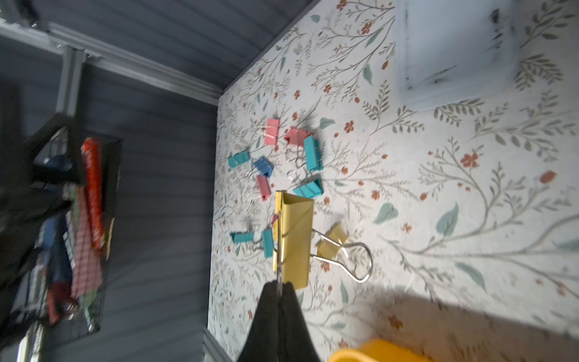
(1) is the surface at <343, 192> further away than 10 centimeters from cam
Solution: Yes
